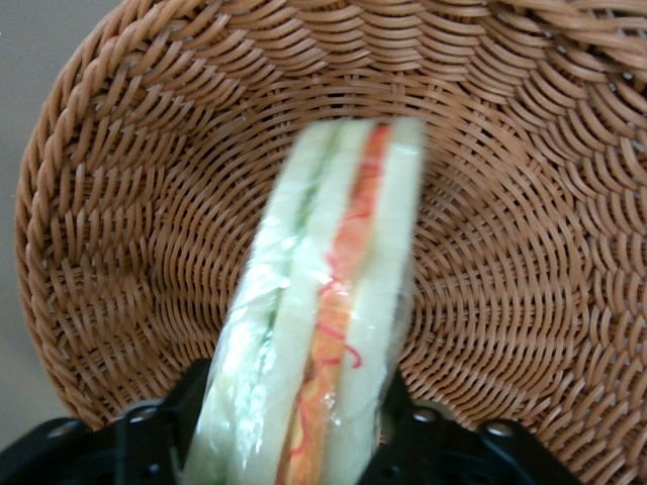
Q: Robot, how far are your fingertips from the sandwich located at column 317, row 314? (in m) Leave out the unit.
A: 0.049
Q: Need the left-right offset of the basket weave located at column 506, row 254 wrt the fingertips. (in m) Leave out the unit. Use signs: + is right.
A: 0.094
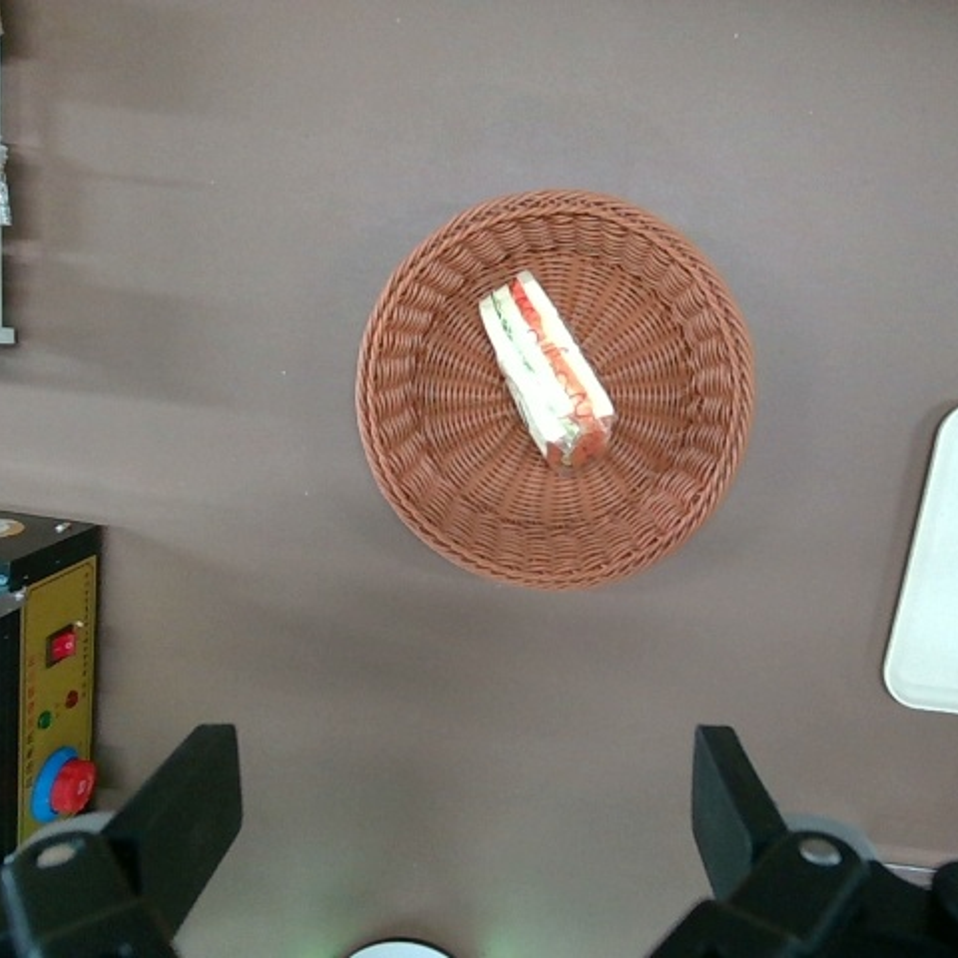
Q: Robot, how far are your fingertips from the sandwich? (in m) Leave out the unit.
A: 0.381
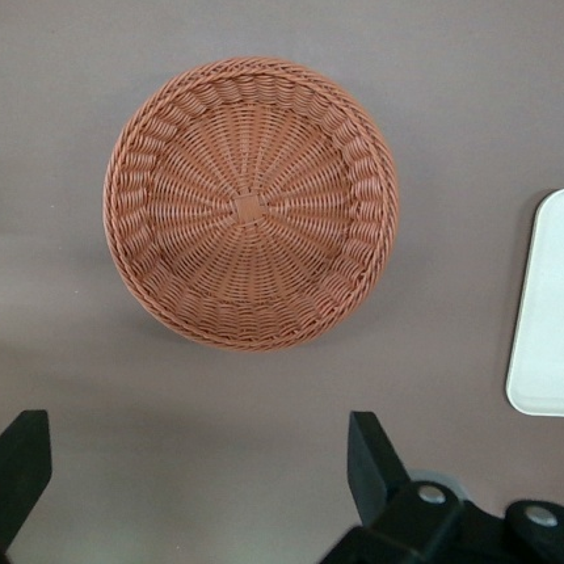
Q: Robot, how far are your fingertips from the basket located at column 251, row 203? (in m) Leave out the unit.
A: 0.399
